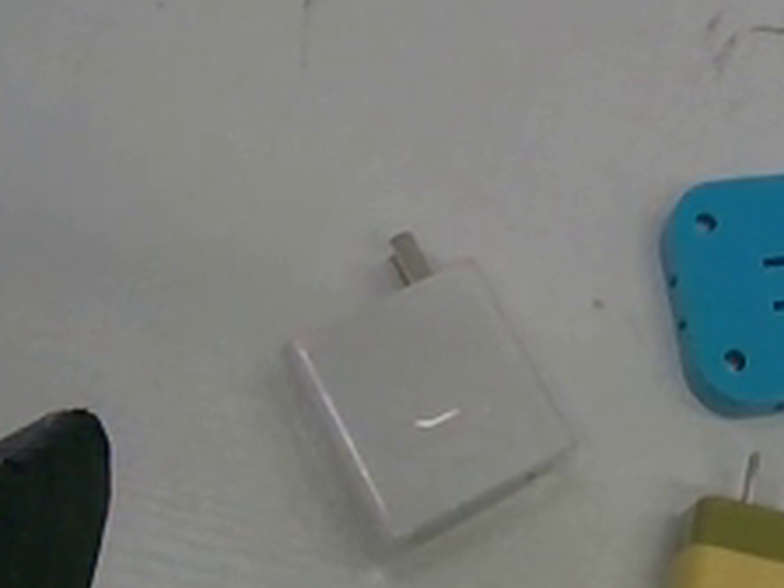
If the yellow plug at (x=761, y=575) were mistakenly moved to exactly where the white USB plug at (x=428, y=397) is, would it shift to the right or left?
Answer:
Left
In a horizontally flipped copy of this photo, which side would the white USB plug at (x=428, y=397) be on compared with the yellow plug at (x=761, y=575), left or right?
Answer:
Right
